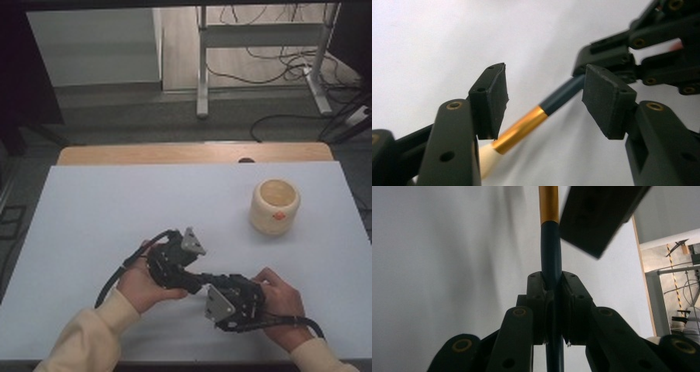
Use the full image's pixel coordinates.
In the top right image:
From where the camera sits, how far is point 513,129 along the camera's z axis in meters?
0.12

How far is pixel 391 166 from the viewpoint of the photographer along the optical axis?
6.0cm

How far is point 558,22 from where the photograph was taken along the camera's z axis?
0.21 meters

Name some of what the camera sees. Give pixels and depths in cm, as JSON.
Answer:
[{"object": "bright gold metal ferrule", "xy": [521, 129], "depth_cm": 12.3}, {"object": "brush", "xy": [542, 108], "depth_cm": 12.3}]

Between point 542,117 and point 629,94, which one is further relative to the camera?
point 542,117

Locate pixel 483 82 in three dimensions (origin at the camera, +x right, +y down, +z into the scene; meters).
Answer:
(-0.027, -0.005, 0.086)

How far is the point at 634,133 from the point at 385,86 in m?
0.24

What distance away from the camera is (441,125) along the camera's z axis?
64mm

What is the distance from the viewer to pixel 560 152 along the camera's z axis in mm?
167

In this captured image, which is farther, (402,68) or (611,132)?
(402,68)

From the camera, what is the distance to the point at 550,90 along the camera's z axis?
0.18 m

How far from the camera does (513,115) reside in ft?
0.58

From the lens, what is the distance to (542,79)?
18.8cm

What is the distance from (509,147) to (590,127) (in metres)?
0.09

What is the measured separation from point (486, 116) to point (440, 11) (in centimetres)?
19.9

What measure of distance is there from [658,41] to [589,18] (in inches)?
5.06

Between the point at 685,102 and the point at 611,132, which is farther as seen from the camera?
the point at 685,102

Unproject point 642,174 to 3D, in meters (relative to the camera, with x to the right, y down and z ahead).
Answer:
(0.038, 0.029, 0.060)
